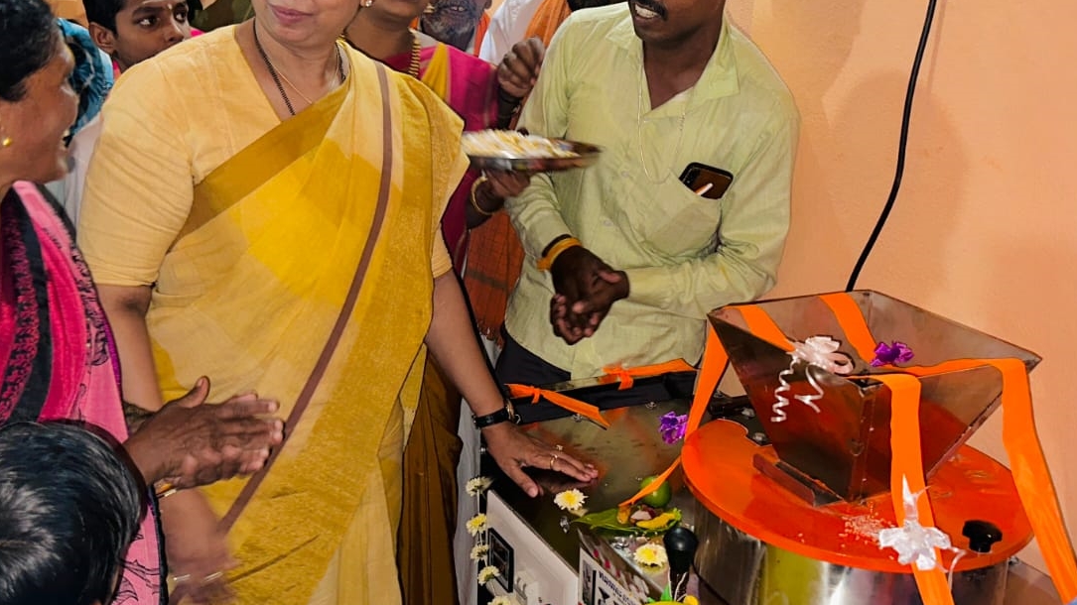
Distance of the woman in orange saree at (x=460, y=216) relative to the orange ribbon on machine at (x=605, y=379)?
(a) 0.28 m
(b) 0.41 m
b
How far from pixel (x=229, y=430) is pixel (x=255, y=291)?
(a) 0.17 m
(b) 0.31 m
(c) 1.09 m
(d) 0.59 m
a
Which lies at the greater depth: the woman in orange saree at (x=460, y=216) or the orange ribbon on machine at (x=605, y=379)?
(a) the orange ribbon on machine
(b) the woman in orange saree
b
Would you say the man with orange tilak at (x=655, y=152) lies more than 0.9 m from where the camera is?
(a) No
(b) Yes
b
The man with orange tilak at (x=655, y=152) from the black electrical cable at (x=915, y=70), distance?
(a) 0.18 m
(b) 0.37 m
b
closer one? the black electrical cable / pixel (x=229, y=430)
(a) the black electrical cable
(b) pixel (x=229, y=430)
b
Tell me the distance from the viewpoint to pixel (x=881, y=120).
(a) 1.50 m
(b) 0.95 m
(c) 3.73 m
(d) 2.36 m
a
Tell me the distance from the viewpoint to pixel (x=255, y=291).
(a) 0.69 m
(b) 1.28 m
b
